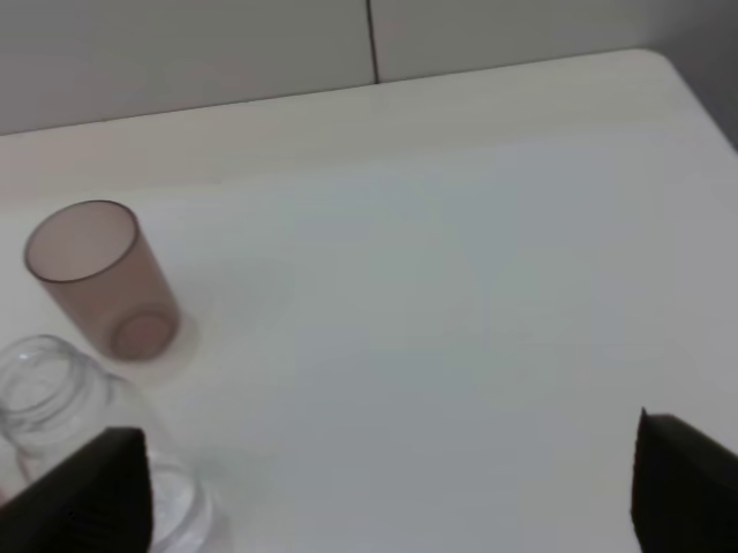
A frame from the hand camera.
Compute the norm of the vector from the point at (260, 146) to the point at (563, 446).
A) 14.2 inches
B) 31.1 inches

A

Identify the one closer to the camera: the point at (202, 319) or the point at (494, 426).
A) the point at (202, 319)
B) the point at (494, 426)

B

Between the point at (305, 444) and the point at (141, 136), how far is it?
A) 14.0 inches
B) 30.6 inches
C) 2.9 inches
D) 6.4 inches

A

